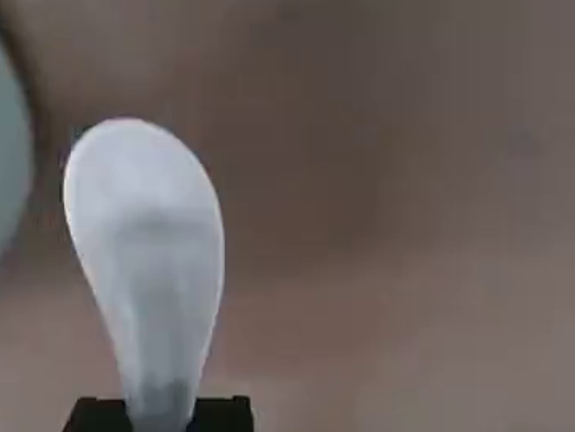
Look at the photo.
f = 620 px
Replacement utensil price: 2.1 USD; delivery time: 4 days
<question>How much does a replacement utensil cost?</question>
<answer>2.1 USD</answer>
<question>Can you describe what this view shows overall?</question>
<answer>A pale, rounded object shaped like a spoon or paddle rises from a black holder at the bottom of the view. Behind it is a blurry brownish surface, and part of a pale, curved object shows at the left edge.</answer>
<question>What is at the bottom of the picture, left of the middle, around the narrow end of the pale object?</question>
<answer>It is a black piece that looks like a holder or part of the gripper.</answer>
<question>How far away does pixel (161, 26) sit from the point where this was shot in centimetres?</question>
<answer>32.7 cm.</answer>
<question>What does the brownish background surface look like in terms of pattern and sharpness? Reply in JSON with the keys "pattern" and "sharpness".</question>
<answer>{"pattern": "plain with soft darker and lighter patches", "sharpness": "blurry"}</answer>
<question>Identify whichever of the spoon at (145, 262) and pixel (363, 312) lies farther from the camera.</question>
<answer>Pixel (363, 312).</answer>
